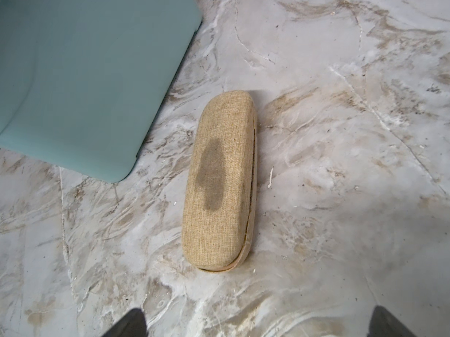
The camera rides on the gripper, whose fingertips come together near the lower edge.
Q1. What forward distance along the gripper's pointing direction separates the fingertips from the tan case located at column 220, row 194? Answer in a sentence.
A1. For the fingertips to be even with the tan case located at column 220, row 194, the arm must advance 11.4 cm.

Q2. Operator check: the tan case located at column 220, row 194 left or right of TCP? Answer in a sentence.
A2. For alignment with the tan case located at column 220, row 194, the direction of travel is left.

